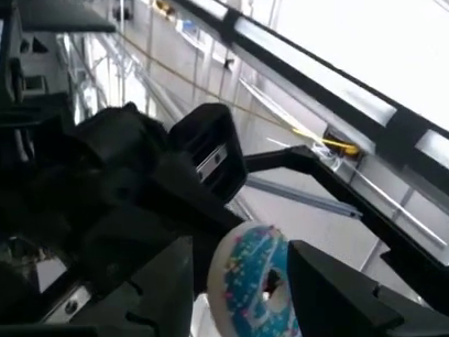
The camera is separated from the donut by 12.1 cm.
The in-plane displacement between the gripper axis and the donut amounts to 0.3 cm right and 2.4 cm down.
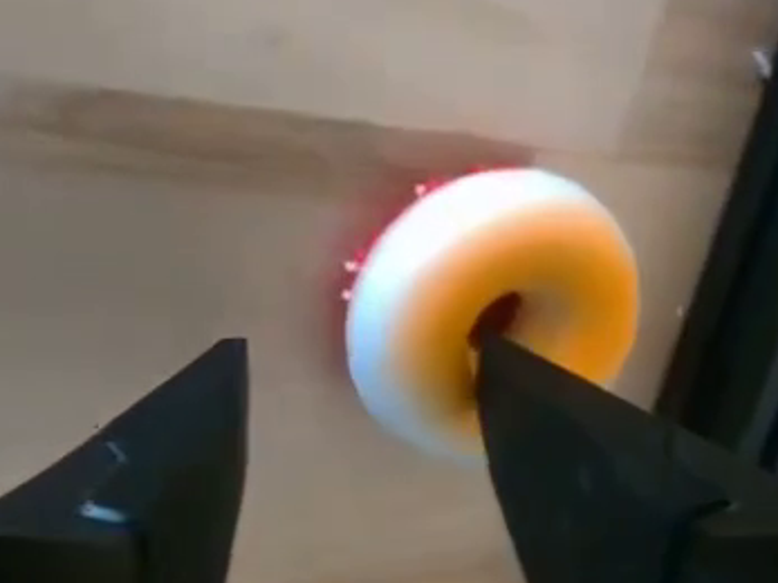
The camera is separated from the orange-iced toy donut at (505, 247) by 11.0 cm.
The in-plane displacement between the gripper axis and the orange-iced toy donut amounts to 1.9 cm right and 1.8 cm up.
